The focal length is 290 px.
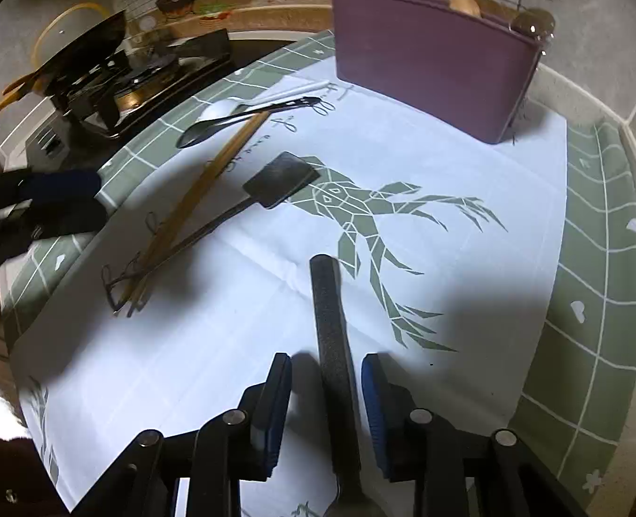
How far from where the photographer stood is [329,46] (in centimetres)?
33.0

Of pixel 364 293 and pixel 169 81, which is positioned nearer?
pixel 364 293

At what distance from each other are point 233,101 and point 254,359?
23.9 centimetres

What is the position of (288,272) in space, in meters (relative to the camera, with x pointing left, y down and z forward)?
(0.015, 0.007, 0.153)

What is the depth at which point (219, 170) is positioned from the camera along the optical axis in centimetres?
20.3

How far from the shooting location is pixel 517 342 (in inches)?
4.81

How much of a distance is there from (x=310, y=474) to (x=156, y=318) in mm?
117

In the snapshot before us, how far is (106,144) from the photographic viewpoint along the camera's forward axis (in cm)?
25.6

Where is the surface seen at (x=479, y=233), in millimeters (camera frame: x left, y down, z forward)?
(-99, -17, 159)

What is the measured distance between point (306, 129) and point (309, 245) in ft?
0.381

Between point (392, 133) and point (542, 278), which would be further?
point (392, 133)

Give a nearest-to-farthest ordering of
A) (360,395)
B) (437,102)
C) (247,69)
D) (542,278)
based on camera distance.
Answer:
1. (360,395)
2. (542,278)
3. (437,102)
4. (247,69)

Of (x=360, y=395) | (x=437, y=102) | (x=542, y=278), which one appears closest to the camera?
(x=360, y=395)

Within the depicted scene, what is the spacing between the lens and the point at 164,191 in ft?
0.651

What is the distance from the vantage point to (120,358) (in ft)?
0.438

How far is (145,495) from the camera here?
41 mm

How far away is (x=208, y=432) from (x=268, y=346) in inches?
2.65

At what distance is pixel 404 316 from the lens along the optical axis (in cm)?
13.6

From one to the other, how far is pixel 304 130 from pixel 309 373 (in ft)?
0.604

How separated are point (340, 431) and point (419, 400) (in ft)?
0.127

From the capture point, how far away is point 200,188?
0.634ft

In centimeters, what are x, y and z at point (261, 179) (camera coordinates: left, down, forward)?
(3.9, -5.5, 19.3)
